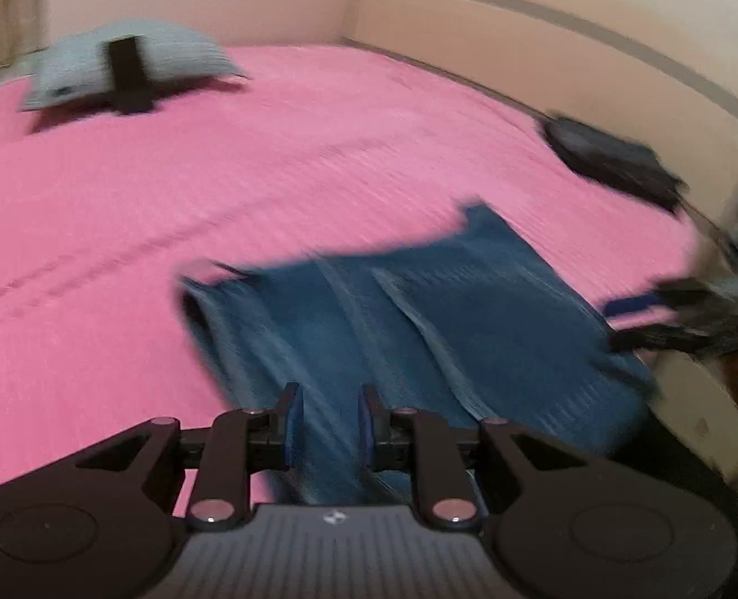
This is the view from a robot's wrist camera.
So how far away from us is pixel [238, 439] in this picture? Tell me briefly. It's roughly 3.5 inches from the lens.
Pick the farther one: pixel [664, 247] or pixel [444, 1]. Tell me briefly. Pixel [444, 1], by depth.
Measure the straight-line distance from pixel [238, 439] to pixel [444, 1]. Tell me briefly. Approximately 60.2 inches.
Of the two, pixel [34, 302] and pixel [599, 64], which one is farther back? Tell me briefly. Pixel [599, 64] is more distant.
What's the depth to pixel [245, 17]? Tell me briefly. Somewhere near 43.3 inches.
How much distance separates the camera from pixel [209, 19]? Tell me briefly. About 40.1 inches.
